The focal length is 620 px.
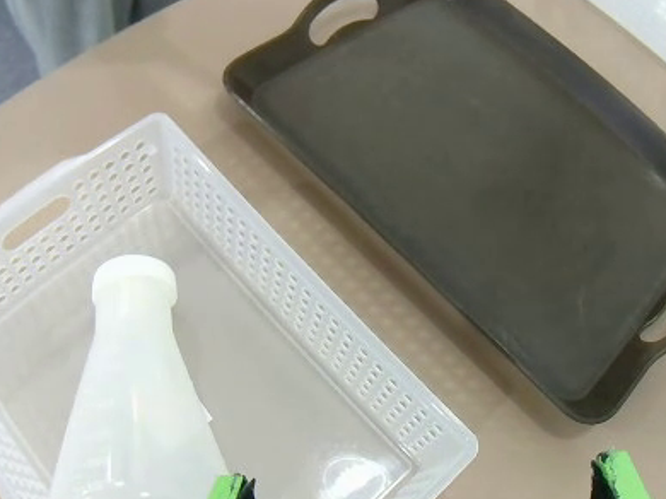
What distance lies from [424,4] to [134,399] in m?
0.459

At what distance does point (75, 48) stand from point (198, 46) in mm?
495

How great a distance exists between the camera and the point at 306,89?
50.5cm

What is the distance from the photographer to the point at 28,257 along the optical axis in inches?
14.70

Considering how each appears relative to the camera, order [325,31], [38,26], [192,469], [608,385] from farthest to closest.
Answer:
[38,26] > [325,31] > [608,385] > [192,469]

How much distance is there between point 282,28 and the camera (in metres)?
0.542

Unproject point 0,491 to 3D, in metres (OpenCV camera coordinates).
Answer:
(-0.172, 0.117, 0.266)

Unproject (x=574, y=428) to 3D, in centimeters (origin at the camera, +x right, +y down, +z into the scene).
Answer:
(16.8, 12.4, 39.6)

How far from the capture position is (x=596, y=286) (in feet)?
1.468

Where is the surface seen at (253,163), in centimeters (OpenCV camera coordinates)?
(-6.1, -6.6, 46.8)

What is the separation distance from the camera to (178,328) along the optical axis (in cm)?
39.9

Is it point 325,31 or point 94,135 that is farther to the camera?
point 325,31

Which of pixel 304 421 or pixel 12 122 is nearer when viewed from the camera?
pixel 304 421

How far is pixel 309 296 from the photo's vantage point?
35.2 centimetres

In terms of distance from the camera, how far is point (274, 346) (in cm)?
40.0

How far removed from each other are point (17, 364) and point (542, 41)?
0.520 meters

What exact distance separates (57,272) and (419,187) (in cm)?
27.4

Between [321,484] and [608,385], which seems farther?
[608,385]

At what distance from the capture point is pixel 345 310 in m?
0.338

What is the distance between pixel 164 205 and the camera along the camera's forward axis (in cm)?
43.8

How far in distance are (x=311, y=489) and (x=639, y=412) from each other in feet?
0.812

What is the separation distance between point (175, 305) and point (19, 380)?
119mm

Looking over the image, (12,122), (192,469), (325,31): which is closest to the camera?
(192,469)
